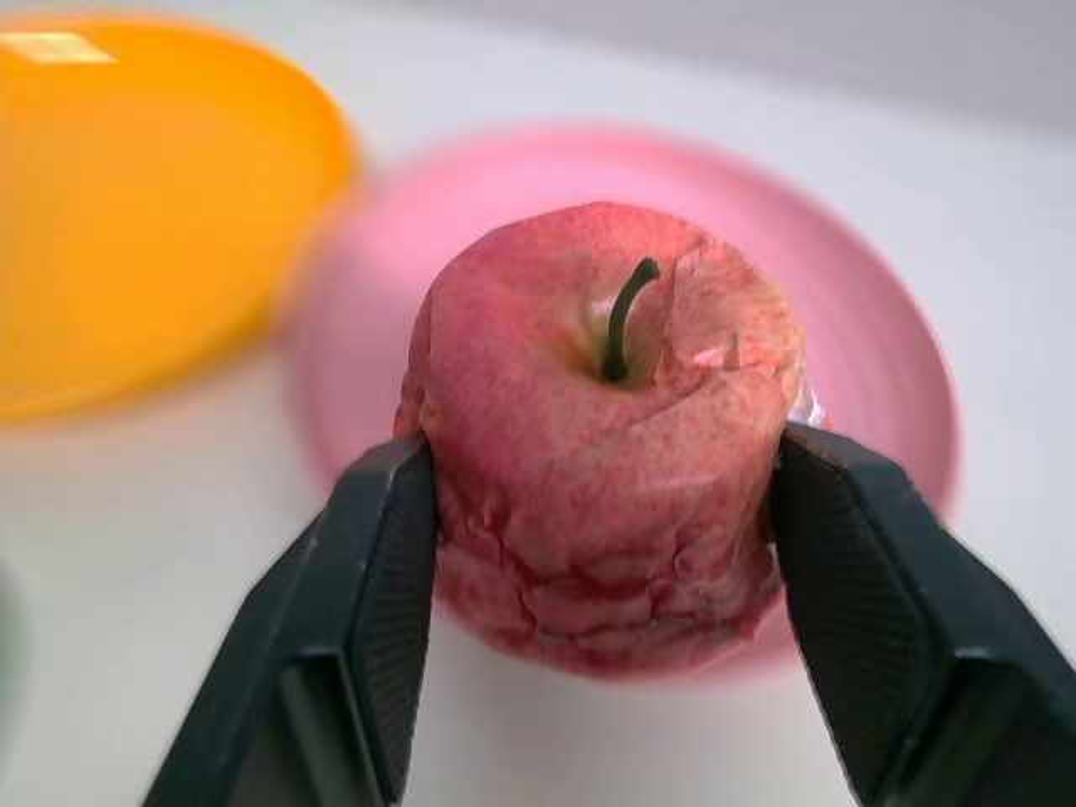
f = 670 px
**Does the pink apple fit in 10 cm of space side to side? Write 1 for yes and 0 for no.**
1

